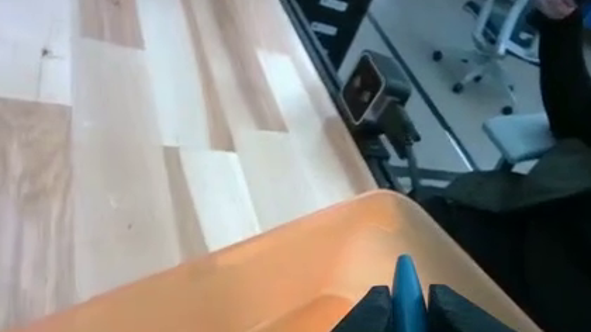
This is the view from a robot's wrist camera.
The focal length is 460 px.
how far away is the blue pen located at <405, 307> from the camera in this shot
9.8 cm.

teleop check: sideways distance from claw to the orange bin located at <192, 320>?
7.6 cm left.

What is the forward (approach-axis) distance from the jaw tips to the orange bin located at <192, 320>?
5.4 cm.

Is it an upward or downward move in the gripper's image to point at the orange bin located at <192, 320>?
Down.

